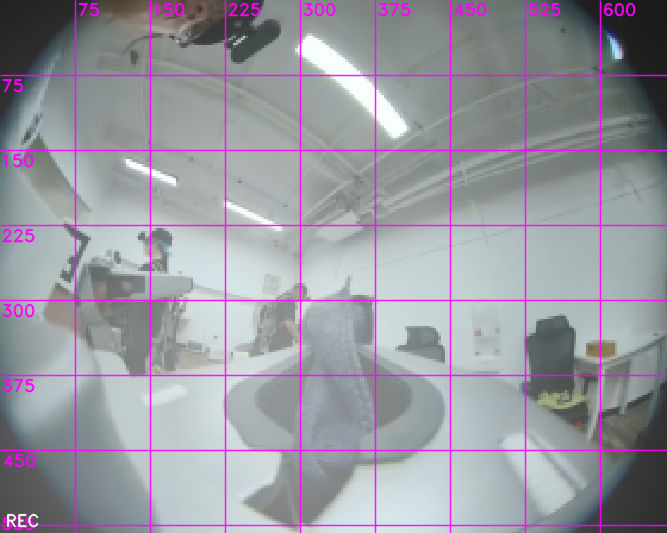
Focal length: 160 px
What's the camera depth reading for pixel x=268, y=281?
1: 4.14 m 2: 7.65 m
1
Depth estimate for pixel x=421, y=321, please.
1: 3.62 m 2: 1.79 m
2
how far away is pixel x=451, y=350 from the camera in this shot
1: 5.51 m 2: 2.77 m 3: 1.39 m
3
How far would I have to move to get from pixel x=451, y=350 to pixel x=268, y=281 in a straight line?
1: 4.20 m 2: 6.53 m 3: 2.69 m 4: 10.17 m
1
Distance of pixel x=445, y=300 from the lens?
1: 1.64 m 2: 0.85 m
1
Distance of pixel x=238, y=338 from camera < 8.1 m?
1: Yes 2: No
1
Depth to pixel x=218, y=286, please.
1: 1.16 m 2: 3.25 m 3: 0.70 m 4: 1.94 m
2
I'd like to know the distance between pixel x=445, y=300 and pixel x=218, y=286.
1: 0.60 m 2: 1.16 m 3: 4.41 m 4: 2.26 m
3
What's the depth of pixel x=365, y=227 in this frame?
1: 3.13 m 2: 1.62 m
1
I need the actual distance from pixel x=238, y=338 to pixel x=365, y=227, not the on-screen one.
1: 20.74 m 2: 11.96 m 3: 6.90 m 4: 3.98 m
4
